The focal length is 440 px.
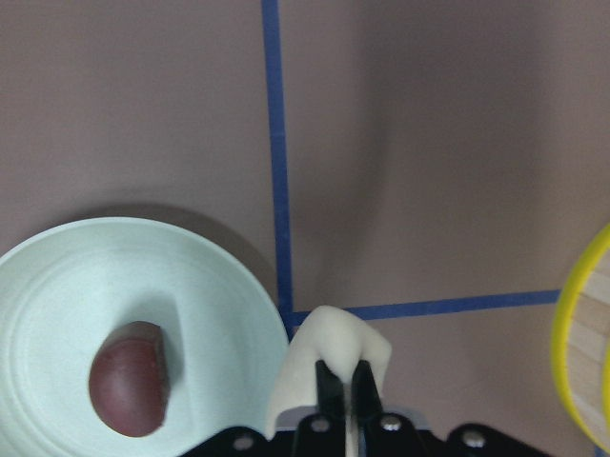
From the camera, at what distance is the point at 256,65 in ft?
0.867

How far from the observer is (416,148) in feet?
0.929

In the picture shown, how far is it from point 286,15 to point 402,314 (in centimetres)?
20.5

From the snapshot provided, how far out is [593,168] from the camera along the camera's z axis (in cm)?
29.9

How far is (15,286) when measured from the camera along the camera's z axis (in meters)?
0.260

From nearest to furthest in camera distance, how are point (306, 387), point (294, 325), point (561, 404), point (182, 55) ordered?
point (306, 387) → point (182, 55) → point (294, 325) → point (561, 404)

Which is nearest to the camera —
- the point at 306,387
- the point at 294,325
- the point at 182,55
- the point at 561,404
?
the point at 306,387

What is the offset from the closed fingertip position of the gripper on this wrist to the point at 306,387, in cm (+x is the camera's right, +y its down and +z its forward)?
(-1.3, -0.2, -0.7)

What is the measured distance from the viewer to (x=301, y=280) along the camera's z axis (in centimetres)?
29.0

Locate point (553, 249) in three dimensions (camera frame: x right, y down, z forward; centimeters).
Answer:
(16.9, 1.5, 30.6)

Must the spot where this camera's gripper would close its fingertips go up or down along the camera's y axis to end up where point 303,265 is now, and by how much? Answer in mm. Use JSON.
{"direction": "up", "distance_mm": 34}

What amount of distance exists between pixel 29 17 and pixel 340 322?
24.3 cm

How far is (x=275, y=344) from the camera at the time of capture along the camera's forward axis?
0.891 ft

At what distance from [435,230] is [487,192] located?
0.043 metres

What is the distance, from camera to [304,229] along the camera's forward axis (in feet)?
0.933

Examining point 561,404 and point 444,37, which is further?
point 561,404

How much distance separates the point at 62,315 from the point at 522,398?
1.058 ft

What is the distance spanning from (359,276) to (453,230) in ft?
0.229

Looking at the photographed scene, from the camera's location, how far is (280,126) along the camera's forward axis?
0.272m

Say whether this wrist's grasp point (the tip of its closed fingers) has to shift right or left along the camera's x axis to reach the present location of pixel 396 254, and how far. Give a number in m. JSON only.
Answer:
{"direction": "right", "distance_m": 0.046}

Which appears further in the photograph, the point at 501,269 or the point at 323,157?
the point at 501,269

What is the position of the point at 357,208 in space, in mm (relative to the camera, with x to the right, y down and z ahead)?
(32, -13, 286)

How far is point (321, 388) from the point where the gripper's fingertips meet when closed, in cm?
2.7

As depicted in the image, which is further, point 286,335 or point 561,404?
point 561,404

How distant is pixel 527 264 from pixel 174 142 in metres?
0.248

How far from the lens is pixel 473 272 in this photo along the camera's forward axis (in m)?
0.302

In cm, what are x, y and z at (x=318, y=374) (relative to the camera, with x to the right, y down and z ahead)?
(0.3, 4.9, 14.7)
